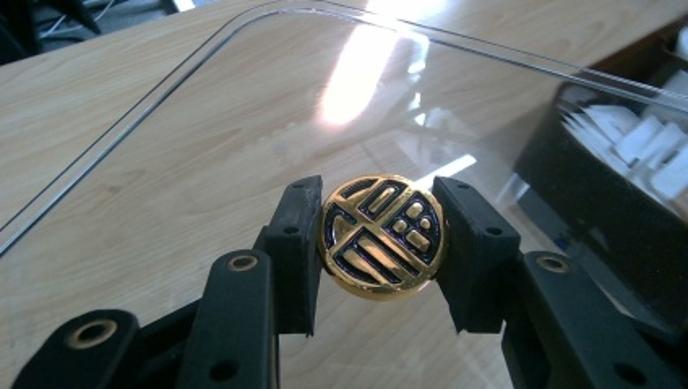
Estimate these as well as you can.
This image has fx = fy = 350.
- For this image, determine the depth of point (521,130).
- 25.3 cm
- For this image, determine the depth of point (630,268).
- 16.8 cm
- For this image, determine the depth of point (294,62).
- 30.9 cm
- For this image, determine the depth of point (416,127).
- 25.9 cm
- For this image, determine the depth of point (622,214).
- 16.0 cm
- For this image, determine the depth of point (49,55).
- 32.9 cm
